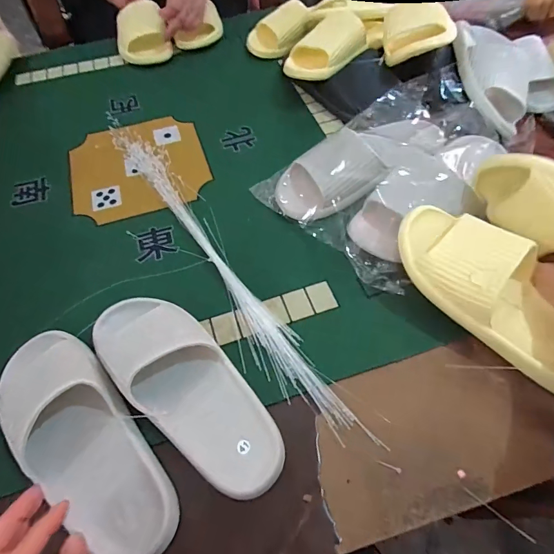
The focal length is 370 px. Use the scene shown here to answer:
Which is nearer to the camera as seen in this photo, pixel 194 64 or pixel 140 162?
pixel 140 162

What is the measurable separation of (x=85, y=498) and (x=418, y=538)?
701 mm

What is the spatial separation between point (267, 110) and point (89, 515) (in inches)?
25.39

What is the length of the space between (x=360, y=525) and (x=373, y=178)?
1.290ft

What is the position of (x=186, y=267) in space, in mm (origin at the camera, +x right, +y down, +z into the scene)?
(-118, -12, 484)

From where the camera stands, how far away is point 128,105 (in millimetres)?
717

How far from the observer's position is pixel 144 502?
332 millimetres

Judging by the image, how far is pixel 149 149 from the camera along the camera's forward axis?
630 millimetres

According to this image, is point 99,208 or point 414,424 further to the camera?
point 99,208

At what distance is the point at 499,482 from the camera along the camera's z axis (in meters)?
0.347

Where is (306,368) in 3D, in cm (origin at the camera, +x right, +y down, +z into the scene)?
(3.2, 10.0, 40.6)

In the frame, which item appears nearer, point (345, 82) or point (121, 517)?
point (121, 517)

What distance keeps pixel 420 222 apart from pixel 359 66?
34.7 cm

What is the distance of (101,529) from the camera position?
12.84 inches

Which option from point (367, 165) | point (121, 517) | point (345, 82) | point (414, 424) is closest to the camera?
point (121, 517)

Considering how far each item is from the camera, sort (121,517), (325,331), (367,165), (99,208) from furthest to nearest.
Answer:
1. (99,208)
2. (367,165)
3. (325,331)
4. (121,517)

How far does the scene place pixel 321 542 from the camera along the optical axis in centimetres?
32.9

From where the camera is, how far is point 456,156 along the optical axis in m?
0.482

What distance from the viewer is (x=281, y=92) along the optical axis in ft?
2.319

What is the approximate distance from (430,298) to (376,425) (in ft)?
0.476

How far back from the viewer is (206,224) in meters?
0.539

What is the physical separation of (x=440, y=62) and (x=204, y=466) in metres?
0.736

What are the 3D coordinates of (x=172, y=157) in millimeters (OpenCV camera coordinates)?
(-175, -199, 621)
